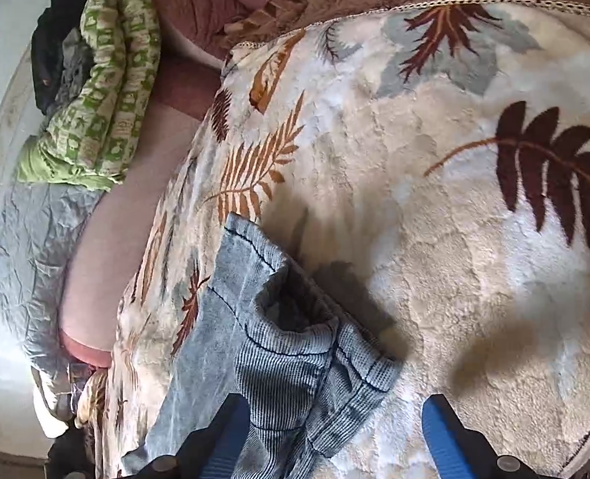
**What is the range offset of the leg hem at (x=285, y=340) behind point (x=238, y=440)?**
0.055 meters.

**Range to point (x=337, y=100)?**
0.254 meters.

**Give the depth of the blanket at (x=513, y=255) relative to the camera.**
0.110 meters.

